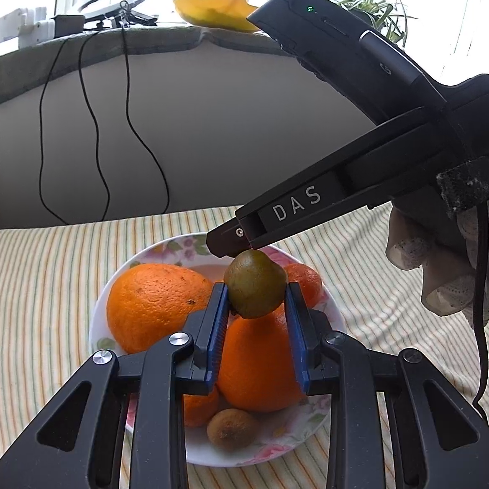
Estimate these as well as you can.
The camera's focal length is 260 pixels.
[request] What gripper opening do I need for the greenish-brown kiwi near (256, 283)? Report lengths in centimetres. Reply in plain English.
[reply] The greenish-brown kiwi near (256, 283) is roughly 2.9 centimetres across.
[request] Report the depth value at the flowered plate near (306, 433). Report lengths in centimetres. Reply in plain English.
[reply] The estimated depth of the flowered plate near (306, 433) from the camera is 11.2 centimetres.
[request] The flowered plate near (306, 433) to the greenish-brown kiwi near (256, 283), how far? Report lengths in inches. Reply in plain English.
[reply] The distance from the flowered plate near (306, 433) to the greenish-brown kiwi near (256, 283) is 4.0 inches.
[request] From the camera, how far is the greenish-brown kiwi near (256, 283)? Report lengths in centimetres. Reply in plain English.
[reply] The distance between the lens and the greenish-brown kiwi near (256, 283) is 10.6 centimetres.
